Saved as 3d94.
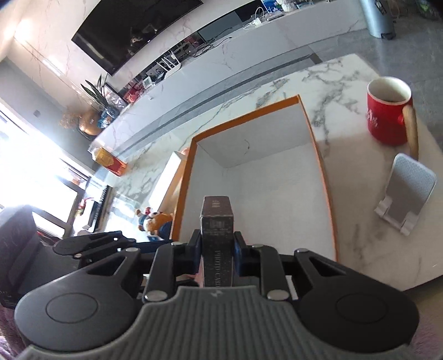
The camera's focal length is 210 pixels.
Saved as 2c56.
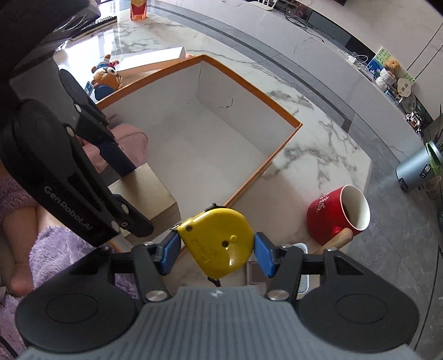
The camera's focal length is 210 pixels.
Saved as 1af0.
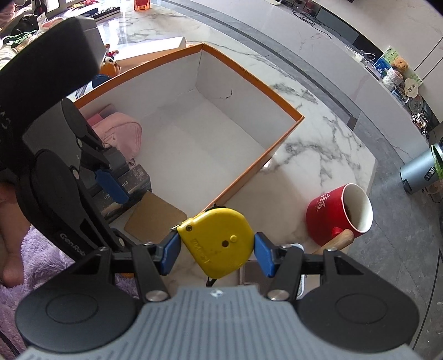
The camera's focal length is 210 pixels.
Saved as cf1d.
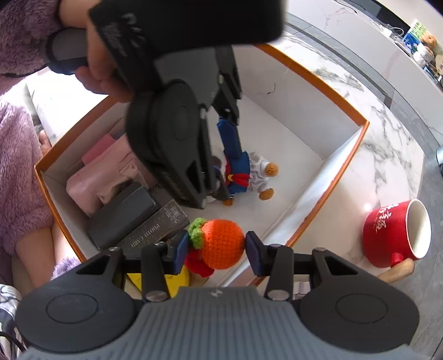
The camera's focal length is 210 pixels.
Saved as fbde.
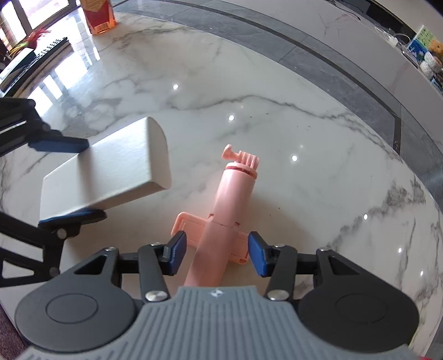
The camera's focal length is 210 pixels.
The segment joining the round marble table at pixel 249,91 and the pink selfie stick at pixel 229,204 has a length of 7 inches.
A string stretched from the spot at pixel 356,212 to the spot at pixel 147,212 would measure 9 inches.
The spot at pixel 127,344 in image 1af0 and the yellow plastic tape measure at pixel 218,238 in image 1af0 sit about 3 inches from each other.
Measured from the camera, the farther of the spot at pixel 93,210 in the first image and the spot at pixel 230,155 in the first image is the spot at pixel 93,210 in the first image.
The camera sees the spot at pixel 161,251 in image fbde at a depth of 4 inches.
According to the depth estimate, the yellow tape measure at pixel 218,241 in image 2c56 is 5 inches from the camera.
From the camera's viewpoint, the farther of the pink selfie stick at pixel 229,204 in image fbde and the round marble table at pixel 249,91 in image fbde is the round marble table.
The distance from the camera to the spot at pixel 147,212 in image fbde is 8 inches.
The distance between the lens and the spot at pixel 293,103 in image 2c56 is 18 inches.
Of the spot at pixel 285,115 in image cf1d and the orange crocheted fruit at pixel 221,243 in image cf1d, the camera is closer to the orange crocheted fruit at pixel 221,243 in image cf1d.
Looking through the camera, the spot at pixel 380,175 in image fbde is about 9 inches away.
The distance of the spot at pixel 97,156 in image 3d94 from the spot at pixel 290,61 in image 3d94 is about 57 inches.
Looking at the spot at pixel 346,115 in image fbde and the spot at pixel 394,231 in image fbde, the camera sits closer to the spot at pixel 394,231 in image fbde.
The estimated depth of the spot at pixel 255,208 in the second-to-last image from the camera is 10 inches.
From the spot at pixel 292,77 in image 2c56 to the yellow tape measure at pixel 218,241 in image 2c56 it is 65 inches.
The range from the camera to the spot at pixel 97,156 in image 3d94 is 27 inches.
